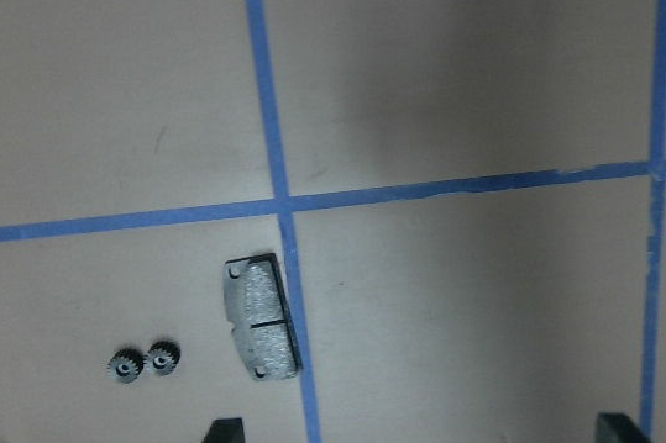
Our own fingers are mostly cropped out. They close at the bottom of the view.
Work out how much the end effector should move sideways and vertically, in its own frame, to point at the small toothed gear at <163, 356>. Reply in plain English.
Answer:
The alignment correction needed for the small toothed gear at <163, 356> in the gripper's frame is 155 mm left and 58 mm down.
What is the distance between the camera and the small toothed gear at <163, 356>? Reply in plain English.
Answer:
The estimated depth of the small toothed gear at <163, 356> from the camera is 388 mm.
